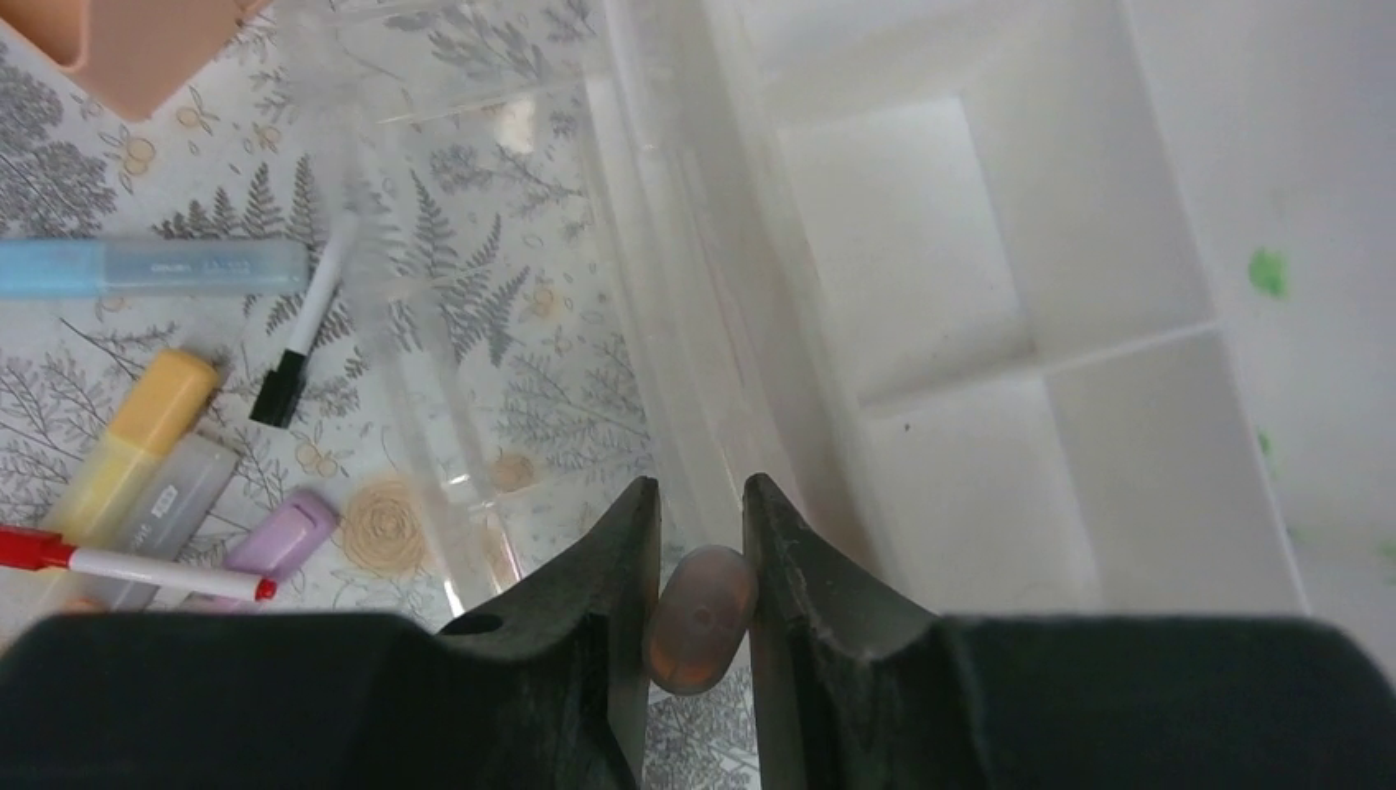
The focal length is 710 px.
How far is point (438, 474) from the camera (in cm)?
32.1
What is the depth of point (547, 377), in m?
0.334
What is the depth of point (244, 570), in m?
0.288
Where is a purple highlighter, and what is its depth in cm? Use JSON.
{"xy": [288, 535], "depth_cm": 29.0}
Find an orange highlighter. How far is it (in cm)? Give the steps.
Location: (167, 399)
Endpoints: (70, 543), (195, 357)
Size in pixels = √((195 - 70)² + (543 - 357)²) = 224 px
Actual size ≈ 8.5 cm
Distance from the camera = focal length · actual size / size in pixels = 710 · 8.5 / 224 = 26.9 cm
